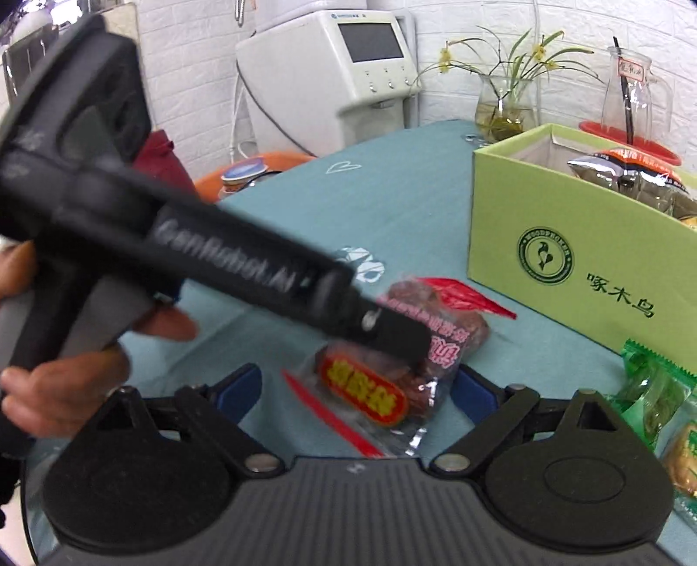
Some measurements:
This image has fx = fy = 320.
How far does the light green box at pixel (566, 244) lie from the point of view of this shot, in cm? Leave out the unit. 14.6
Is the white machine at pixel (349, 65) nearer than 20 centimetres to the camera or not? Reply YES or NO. NO
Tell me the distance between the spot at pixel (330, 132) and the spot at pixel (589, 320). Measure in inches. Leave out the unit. 24.8
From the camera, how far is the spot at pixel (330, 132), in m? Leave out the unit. 0.635
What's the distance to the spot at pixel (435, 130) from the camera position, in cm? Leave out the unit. 55.2
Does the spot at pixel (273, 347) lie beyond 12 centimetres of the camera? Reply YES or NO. YES
